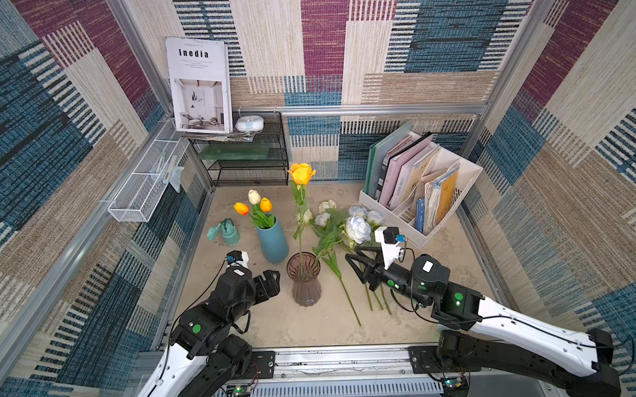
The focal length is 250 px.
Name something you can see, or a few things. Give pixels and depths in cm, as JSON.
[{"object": "white tulip", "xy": [254, 197], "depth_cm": 74.6}, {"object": "orange red tulip", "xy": [243, 209], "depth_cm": 74.3}, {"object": "yellow orange tulip", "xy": [266, 205], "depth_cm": 72.2}, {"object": "blue cylindrical vase", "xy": [272, 238], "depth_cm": 81.3}, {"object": "pink book", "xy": [386, 195], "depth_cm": 99.6}, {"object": "green folder", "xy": [373, 177], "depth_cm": 100.1}]
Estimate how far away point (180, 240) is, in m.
1.014
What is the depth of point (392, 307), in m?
0.865
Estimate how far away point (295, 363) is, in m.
0.761
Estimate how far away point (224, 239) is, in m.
0.989
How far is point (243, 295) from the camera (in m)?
0.545
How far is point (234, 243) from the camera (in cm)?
101.7
